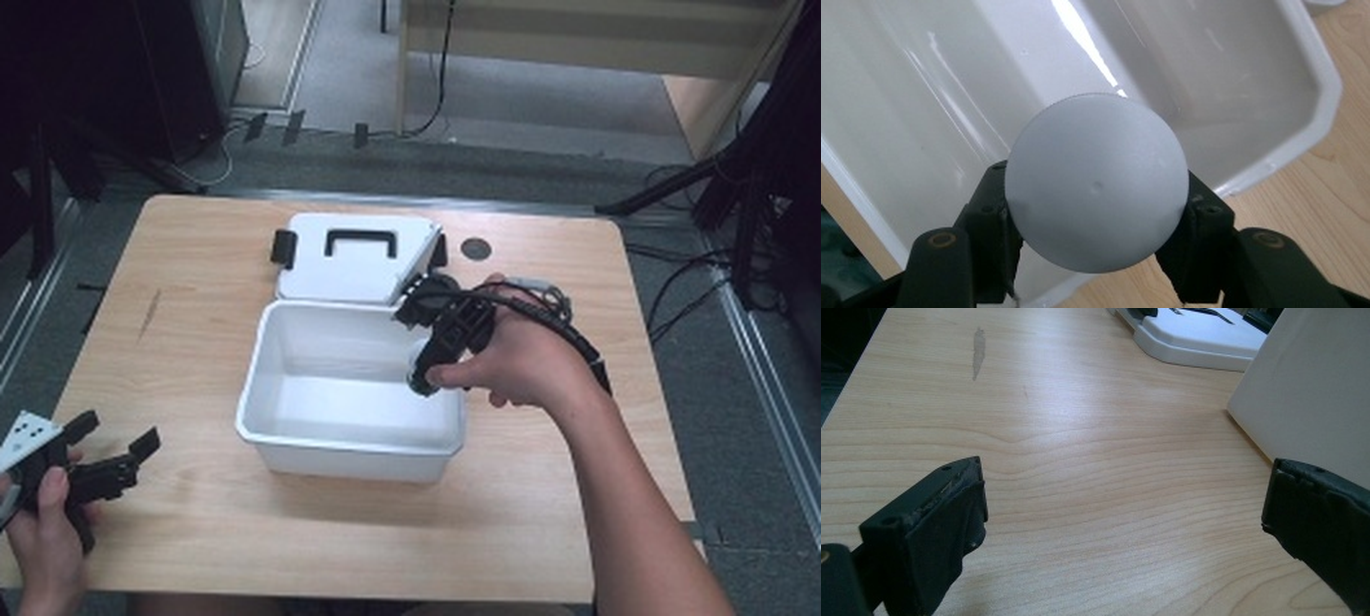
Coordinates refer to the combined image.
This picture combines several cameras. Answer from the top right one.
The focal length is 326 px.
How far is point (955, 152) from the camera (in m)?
0.253
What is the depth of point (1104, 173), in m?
0.074
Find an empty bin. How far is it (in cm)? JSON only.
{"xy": [891, 78], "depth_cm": 24.7}
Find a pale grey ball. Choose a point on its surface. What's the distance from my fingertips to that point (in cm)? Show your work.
Where the fingertips would meet: pixel (1084, 185), depth ≈ 11.2 cm
Pale grey ball: pixel (1094, 183), depth ≈ 7.5 cm
Ahead = object depth - fingertip depth = 7.5 - 11.2 = -3.7 cm
Right of the fingertips ≈ -0.1 cm
Down from the fingertips ≈ -0.3 cm
Straight-line distance = sqrt(ahead^2 + right^2 + down^2) = sqrt((-3.7)^2 + (-0.1)^2 + (-0.3)^2) = 3.7 cm
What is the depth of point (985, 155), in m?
0.253
